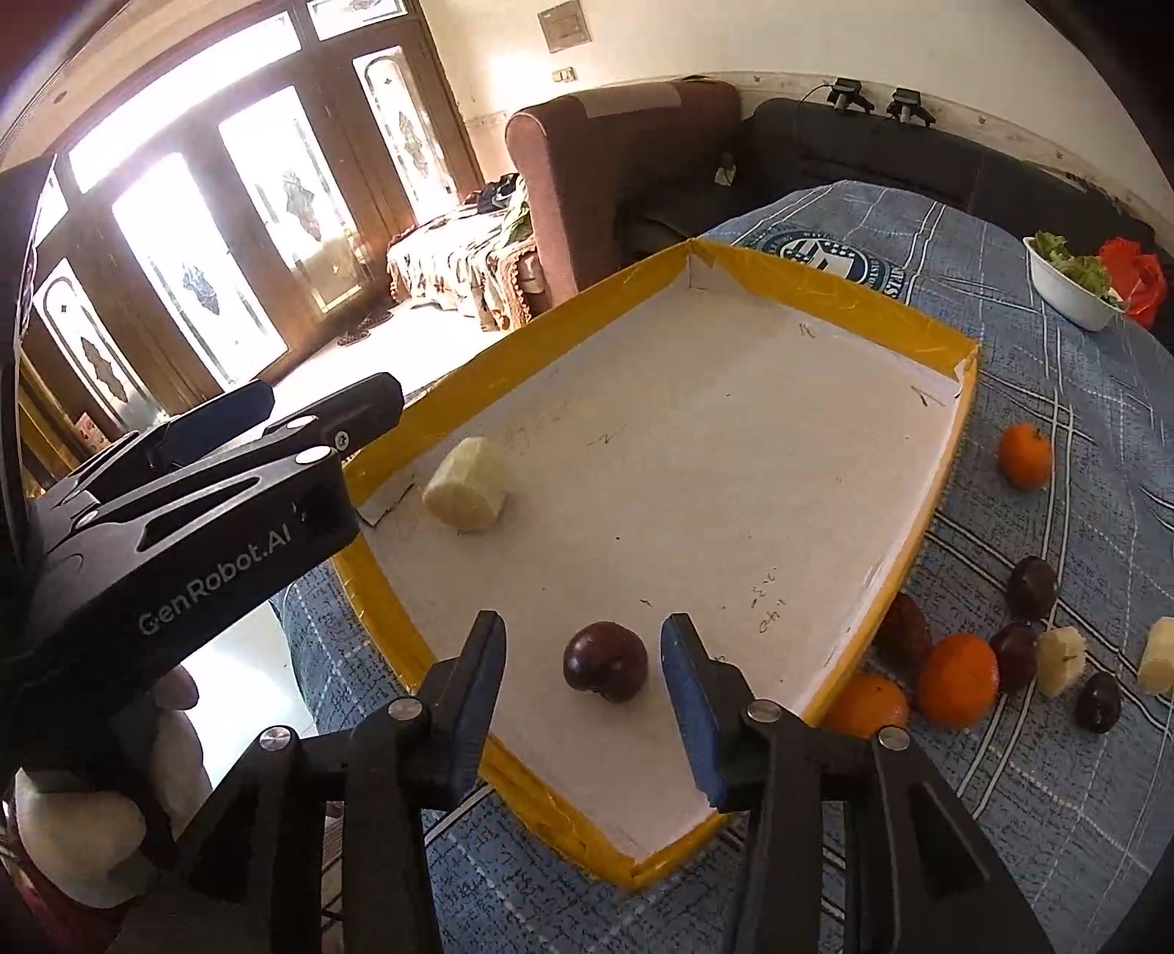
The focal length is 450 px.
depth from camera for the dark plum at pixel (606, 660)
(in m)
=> 0.146 meters
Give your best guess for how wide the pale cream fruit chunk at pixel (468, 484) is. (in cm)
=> 3.5 centimeters
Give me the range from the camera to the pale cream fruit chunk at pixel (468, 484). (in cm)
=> 18.9 centimeters
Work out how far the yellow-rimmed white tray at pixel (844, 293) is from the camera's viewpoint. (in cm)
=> 23.5 centimeters
